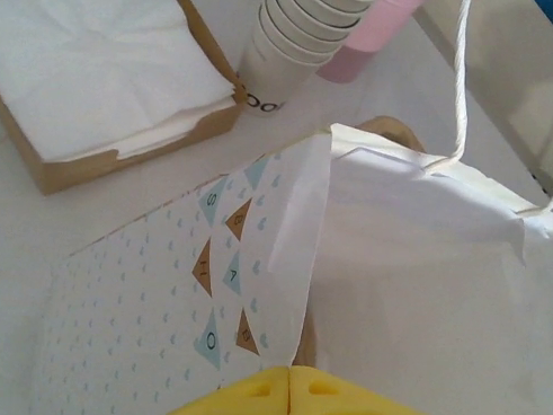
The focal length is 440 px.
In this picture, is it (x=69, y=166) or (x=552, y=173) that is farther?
(x=552, y=173)

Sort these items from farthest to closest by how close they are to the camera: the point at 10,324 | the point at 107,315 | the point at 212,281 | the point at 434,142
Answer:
the point at 434,142 → the point at 10,324 → the point at 107,315 → the point at 212,281

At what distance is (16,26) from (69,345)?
0.294 m

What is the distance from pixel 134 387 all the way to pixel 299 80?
14.53 inches

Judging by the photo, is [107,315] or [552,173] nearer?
[107,315]

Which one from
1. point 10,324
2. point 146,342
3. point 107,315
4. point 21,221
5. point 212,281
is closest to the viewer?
point 212,281

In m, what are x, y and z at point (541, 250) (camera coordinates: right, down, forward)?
(0.140, 0.023, 0.230)

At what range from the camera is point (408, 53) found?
0.706 m

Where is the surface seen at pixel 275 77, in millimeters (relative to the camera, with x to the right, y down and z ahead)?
(-1, -132, 455)

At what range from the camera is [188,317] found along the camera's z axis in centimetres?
14.1

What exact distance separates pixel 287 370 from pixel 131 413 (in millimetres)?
107

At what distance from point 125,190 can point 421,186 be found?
318 mm

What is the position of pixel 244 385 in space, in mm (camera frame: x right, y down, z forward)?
(-6, 33, 81)

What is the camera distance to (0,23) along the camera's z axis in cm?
37.5

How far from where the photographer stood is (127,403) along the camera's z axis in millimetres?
168

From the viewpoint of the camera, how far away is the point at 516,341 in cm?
23.5

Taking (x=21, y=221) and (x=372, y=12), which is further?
(x=372, y=12)

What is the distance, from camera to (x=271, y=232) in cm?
11.4

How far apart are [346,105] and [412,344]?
39.4cm

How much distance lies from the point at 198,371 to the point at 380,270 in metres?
0.175

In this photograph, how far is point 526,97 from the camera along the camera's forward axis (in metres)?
0.746

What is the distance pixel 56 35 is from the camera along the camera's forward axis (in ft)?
1.317

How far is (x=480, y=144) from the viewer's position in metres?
0.691
